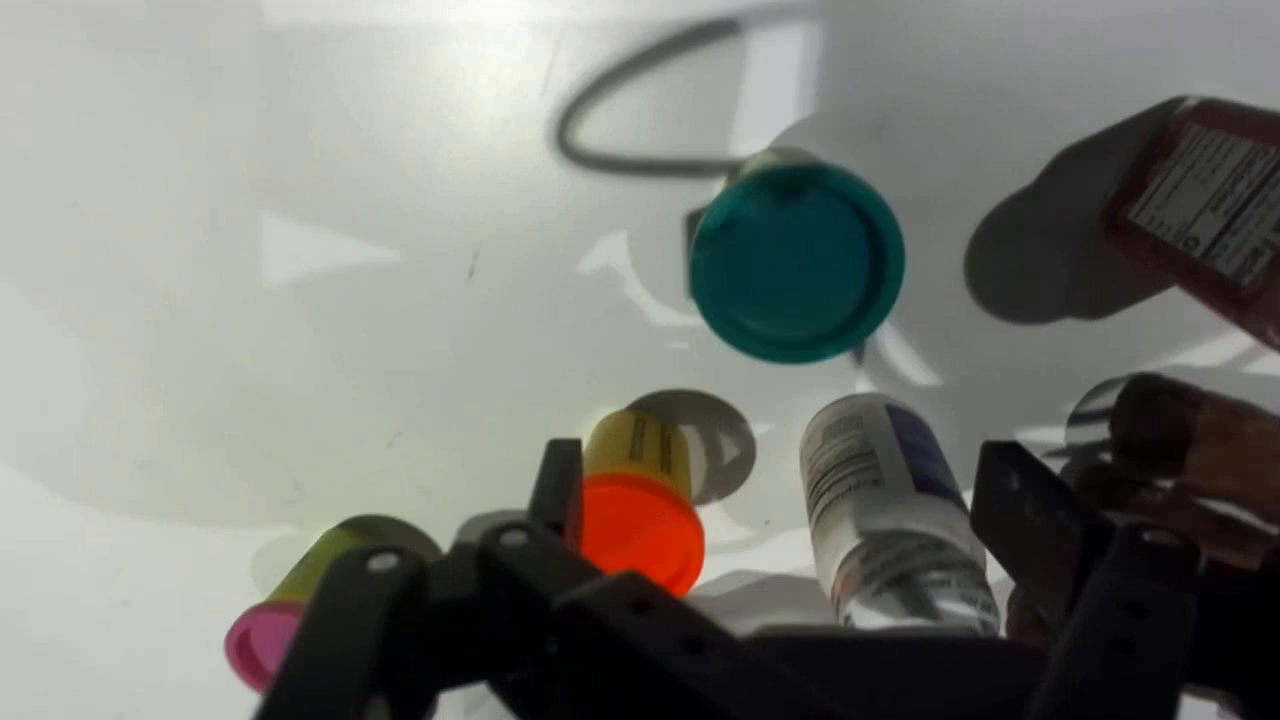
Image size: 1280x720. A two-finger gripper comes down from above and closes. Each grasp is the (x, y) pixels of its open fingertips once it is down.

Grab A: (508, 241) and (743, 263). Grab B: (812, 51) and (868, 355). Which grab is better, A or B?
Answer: B

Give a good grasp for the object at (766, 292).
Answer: [[658, 267], [925, 195]]

